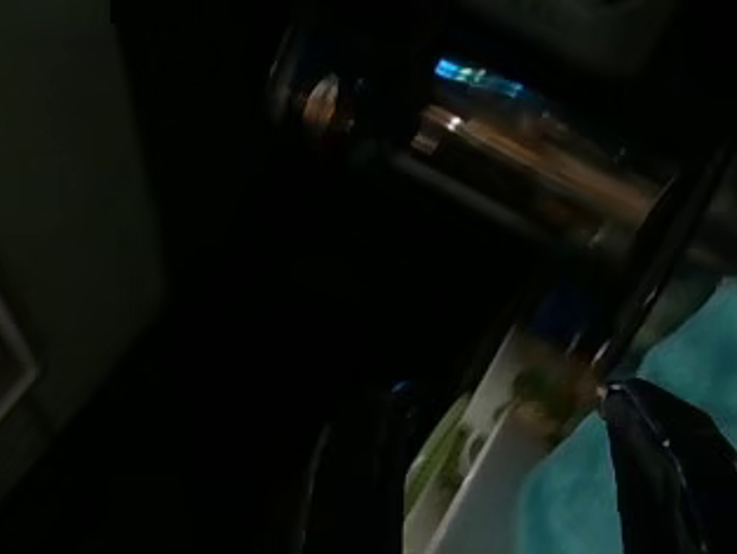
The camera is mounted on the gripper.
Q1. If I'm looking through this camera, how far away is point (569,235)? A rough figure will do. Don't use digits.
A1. Sixty centimetres.

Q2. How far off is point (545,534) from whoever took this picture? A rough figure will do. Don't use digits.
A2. Forty-one centimetres.

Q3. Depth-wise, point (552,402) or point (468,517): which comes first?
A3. Point (468,517).

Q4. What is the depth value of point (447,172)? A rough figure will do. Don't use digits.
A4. Fifty-nine centimetres.

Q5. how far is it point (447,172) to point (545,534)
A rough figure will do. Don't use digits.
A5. Twenty-five centimetres.

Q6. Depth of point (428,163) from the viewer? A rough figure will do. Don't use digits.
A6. Fifty-eight centimetres.

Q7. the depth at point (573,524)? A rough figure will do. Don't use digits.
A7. Thirty-nine centimetres.

